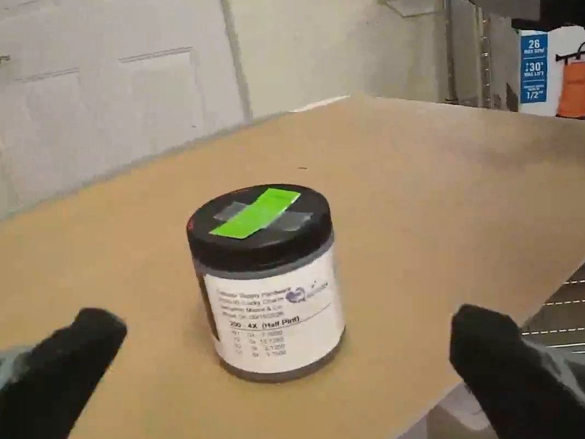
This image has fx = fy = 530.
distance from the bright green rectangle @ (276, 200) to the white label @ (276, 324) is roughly 6cm
